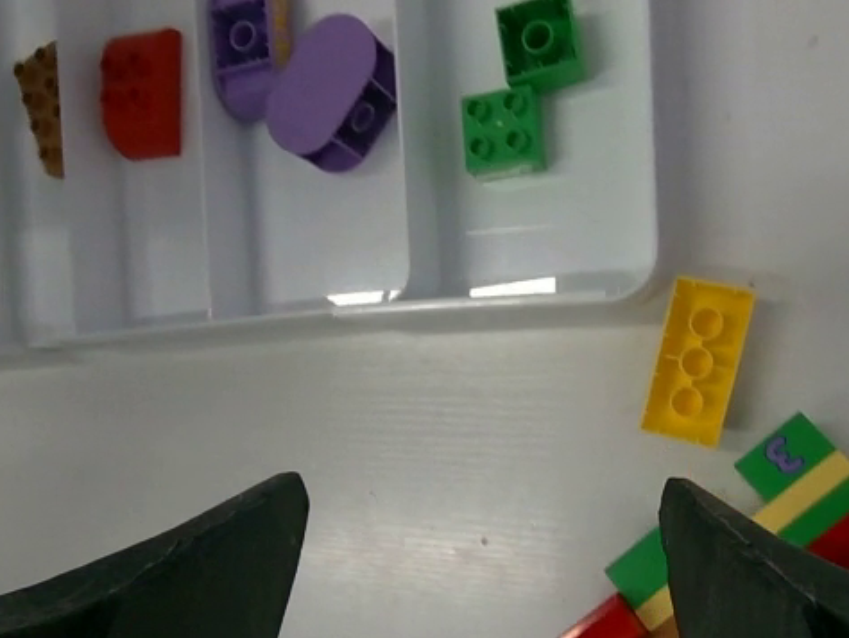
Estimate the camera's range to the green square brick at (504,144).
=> 29.3 cm from the camera.
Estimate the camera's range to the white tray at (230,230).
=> 33.8 cm from the camera.
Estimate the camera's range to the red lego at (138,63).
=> 34.3 cm from the camera.
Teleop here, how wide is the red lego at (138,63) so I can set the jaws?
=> About 3.9 cm, judging by the image.
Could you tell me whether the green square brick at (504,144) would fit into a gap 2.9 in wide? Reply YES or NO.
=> YES
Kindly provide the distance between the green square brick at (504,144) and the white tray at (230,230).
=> approx 14.2 cm
